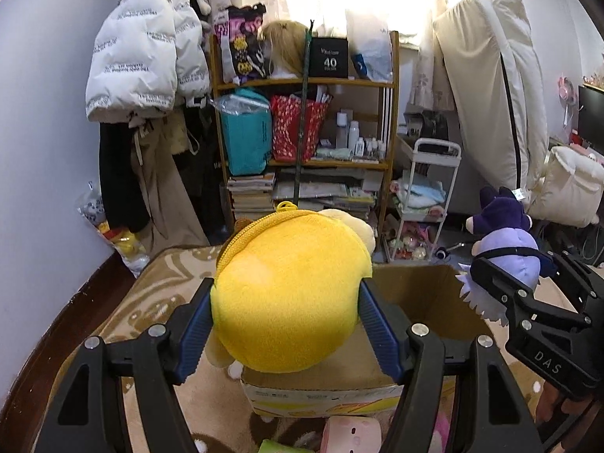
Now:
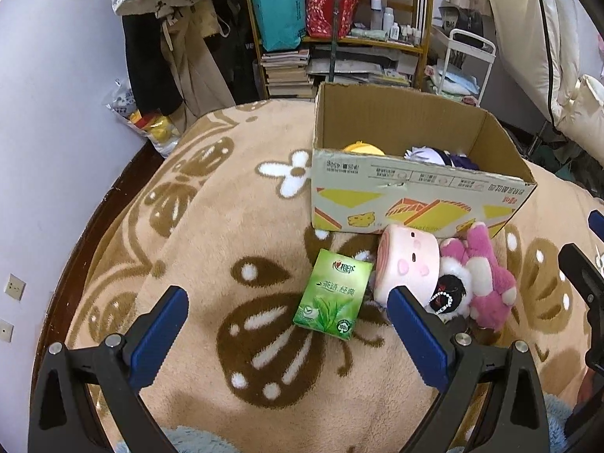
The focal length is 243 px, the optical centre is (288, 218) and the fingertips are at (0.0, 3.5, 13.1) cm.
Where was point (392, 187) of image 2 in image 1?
[327, 401]
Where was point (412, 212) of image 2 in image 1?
[354, 407]
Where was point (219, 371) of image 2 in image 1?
out of view
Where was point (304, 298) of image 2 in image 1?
out of view
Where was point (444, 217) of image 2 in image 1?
[391, 403]
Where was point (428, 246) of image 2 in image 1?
[368, 440]
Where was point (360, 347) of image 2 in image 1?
out of view
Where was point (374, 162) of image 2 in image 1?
[303, 393]
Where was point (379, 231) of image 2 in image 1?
[323, 417]
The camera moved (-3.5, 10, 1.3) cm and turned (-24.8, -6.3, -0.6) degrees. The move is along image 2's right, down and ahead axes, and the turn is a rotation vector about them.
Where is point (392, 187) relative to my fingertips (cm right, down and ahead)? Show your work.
Same point in image 1: (327, 401)
Lens distortion: too large to triangulate
Estimated depth ≈ 19.0 cm
Right of the camera ≈ 8.8 cm
Down from the camera ≈ -2.6 cm
From the fingertips = (right, down, depth) - fingertips = (8.8, -2.6, 19.0) - (0.0, 3.5, 13.1) = (8.8, -6.1, 5.9) cm
Between the fingers? no
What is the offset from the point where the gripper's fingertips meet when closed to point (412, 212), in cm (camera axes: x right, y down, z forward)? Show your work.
Same point in image 1: (354, 407)
Lens distortion: too large to triangulate
Estimated depth ≈ 21.3 cm
Right of the camera ≈ 12.0 cm
Down from the camera ≈ -0.6 cm
From the fingertips = (right, down, depth) - fingertips = (12.0, -0.6, 21.3) - (0.0, 3.5, 13.1) = (12.0, -4.1, 8.2) cm
Between the fingers? no
